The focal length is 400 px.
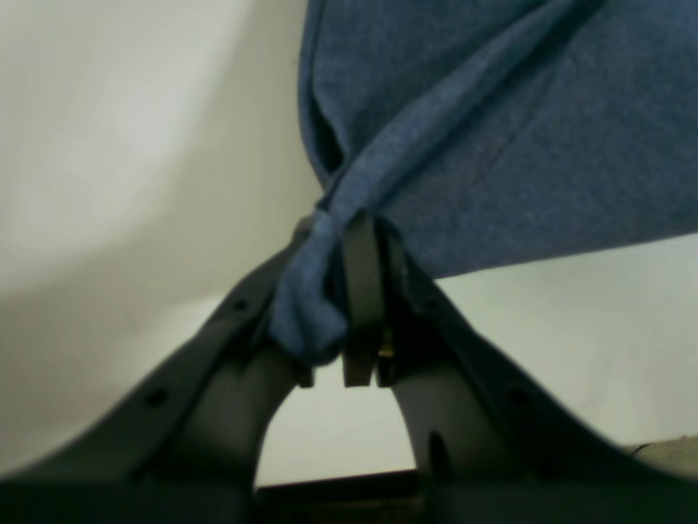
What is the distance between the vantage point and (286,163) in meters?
0.188

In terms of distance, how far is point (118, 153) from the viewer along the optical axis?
20.2 centimetres

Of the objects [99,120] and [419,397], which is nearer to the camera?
[419,397]

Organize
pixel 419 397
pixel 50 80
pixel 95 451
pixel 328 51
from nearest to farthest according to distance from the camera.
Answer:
1. pixel 95 451
2. pixel 419 397
3. pixel 328 51
4. pixel 50 80

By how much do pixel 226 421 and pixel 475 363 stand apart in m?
0.046

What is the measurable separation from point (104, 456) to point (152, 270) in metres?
0.180

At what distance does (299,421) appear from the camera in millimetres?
217

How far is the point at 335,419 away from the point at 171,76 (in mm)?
192

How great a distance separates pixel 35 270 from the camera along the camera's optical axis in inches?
8.94

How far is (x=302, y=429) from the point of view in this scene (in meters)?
0.218

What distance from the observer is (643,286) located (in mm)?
175

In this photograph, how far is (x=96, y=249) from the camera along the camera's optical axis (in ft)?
0.711

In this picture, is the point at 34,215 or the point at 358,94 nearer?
the point at 358,94

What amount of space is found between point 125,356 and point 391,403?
0.158 metres

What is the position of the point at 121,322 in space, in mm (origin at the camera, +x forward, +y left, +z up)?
(226, 131, -35)

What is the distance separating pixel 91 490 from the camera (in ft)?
0.128

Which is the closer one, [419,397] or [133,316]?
[419,397]

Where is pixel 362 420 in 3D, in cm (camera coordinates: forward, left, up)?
(21.1, -0.7, -8.5)

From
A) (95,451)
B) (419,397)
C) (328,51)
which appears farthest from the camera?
(328,51)

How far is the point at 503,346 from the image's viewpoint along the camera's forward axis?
19.1 centimetres

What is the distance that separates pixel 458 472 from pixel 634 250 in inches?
5.93

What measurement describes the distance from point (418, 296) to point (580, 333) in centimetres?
13.4

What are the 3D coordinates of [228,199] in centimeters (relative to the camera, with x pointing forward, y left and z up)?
(19.7, 6.0, 3.1)
